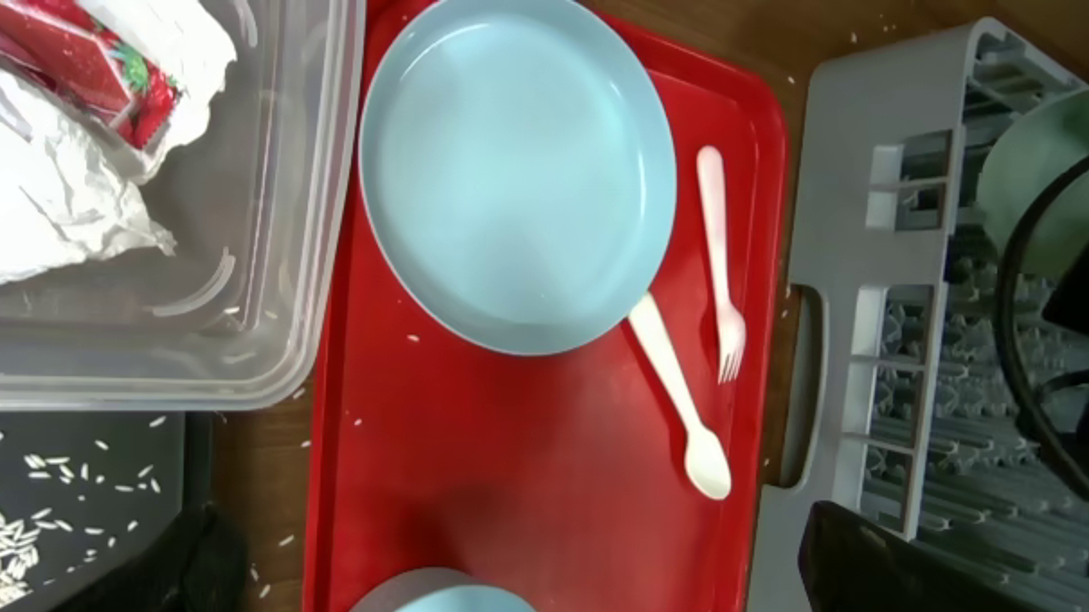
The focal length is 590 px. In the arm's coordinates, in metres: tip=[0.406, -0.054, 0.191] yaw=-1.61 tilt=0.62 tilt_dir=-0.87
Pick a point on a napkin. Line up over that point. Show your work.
Napkin: at (36, 198)
Going straight down, the gripper lands at: (319, 375)
Gap right in the picture ≈ -0.095 m
Gap up in the picture ≈ 0.067 m
Picture right, in the arm's axes = (cos(yaw), sin(yaw)) = (cos(-1.61), sin(-1.61)) = (-0.039, -0.999)
Picture up, in the arm's axes = (-sin(yaw), cos(yaw)) = (0.999, -0.039)
Move = gap right * picture right + gap up * picture up = -0.095 * (-0.039, -0.999) + 0.067 * (0.999, -0.039) = (0.071, 0.092) m
New position = tip + move = (0.406, -0.054) + (0.071, 0.092) = (0.477, 0.038) m
Distance to move = sqrt(0.071^2 + 0.092^2) = 0.116 m
Lined up already (within 0.02 m)? 0.116 >= 0.02, so no
